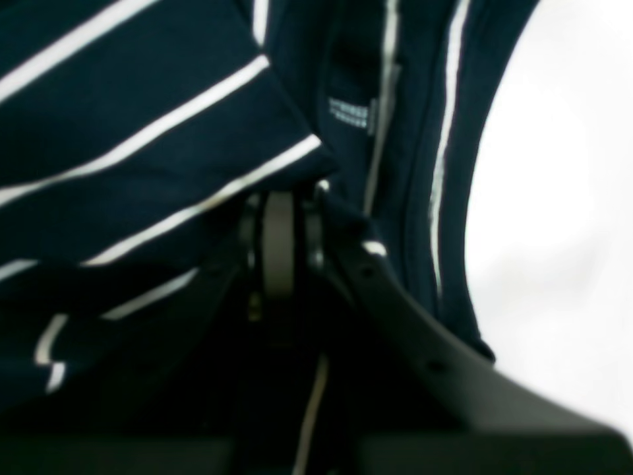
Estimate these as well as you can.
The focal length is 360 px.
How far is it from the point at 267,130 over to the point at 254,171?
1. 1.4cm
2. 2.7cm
1.
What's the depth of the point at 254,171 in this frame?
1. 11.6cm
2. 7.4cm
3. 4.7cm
1.
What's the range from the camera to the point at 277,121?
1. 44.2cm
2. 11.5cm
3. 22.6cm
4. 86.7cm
2.
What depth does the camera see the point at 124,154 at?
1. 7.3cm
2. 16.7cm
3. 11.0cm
3.
